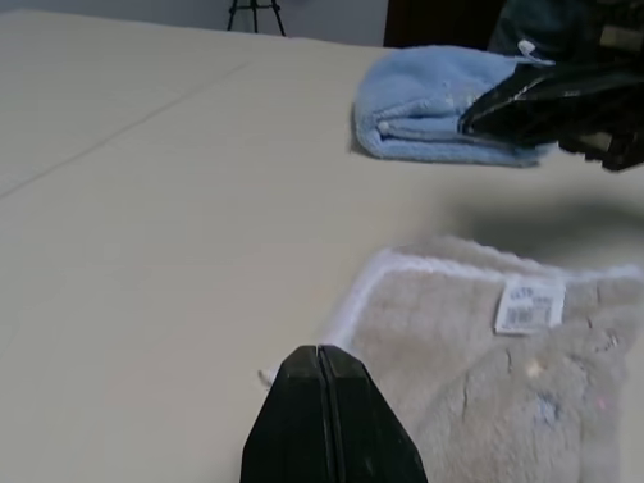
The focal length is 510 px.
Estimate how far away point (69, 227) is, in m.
0.345
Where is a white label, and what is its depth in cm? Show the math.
Location: (530, 308)
Opposite edges: (497, 306), (563, 306)
Size in the image = 563 - 497 = 66 px
True size ≈ 3.7 cm
Distance = focal length * true size / size in the image = 510 * 3.7 / 66 = 28.6 cm
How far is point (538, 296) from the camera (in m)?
0.277
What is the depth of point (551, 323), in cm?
26.1
